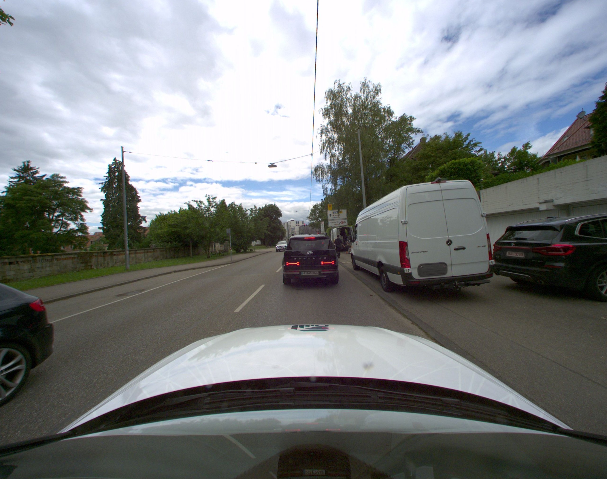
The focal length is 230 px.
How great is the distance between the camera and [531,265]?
15.5 feet

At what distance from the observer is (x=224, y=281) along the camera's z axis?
9136 mm

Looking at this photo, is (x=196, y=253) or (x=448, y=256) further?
(x=196, y=253)

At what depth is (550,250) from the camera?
448 cm

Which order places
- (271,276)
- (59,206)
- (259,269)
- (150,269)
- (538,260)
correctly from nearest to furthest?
(538,260) → (271,276) → (259,269) → (150,269) → (59,206)

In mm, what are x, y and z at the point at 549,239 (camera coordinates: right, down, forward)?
(4924, -2, 4493)

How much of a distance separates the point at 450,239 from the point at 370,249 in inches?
107

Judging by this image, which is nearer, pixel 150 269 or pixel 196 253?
pixel 150 269

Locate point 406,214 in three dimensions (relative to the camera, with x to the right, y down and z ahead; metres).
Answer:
(2.25, -0.54, 4.96)

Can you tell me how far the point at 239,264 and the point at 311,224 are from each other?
48.7 meters

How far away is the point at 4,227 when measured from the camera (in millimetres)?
35812

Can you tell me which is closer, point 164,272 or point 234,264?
point 164,272

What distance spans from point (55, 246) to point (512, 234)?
58.3 m

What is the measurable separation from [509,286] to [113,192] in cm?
5889

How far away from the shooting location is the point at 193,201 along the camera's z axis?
2231 centimetres

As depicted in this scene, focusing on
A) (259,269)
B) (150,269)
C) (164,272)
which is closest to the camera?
(259,269)

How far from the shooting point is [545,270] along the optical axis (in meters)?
4.49

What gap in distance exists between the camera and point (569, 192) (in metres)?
7.91

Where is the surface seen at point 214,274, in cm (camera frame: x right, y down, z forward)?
(-467, 182, 1211)

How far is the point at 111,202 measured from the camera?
45.3 m

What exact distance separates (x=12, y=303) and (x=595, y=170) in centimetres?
1389

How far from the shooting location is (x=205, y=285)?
8.66 metres

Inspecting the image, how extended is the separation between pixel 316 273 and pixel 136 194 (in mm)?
56374
